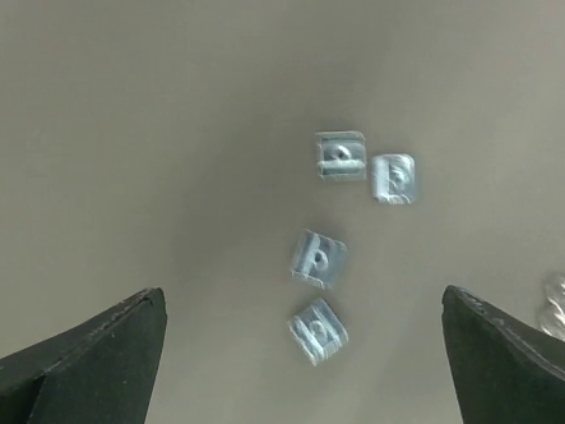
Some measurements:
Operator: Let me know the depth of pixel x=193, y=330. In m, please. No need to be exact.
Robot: 0.22 meters
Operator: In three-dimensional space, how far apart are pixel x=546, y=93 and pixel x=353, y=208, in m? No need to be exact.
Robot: 0.10 meters
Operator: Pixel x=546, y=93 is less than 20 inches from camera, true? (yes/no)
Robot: yes
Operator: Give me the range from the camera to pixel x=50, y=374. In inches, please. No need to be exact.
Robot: 3 inches
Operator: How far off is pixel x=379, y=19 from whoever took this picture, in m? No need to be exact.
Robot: 0.23 meters
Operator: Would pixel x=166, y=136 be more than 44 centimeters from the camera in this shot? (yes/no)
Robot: no
